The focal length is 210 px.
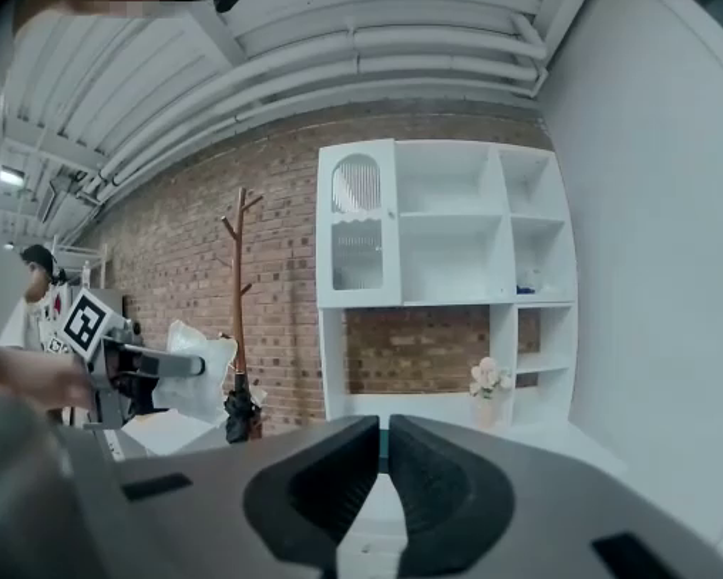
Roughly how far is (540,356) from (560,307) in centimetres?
23.6

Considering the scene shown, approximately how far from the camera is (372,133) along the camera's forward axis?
1130mm

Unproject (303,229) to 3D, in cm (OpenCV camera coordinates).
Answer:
(-31.3, -32.5, 115.0)

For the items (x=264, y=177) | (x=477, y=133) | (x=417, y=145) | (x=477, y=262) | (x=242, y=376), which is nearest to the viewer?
(x=242, y=376)

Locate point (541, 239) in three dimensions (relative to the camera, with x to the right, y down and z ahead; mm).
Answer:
(808, -247, 783)

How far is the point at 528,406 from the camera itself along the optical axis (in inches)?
28.18

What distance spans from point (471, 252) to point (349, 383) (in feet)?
2.90

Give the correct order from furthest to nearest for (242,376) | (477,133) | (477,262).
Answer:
1. (477,133)
2. (477,262)
3. (242,376)

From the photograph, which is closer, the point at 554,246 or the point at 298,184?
the point at 554,246

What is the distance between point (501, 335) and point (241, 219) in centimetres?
110.8

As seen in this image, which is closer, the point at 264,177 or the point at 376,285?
the point at 376,285

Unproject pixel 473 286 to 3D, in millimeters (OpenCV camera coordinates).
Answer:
(503, -19, 896)

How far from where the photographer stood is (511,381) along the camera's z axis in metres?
0.60

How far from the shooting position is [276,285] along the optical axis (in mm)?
1157

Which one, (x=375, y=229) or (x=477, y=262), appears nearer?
(x=375, y=229)

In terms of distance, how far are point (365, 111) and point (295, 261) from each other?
1018mm

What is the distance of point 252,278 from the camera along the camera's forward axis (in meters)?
1.19

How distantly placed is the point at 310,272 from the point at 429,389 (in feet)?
2.80

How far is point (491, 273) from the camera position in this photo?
804mm

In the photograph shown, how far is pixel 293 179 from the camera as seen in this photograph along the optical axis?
119.0 cm

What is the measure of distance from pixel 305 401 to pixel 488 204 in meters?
1.34

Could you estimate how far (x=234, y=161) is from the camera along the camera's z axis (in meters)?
1.30

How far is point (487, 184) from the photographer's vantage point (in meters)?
0.79
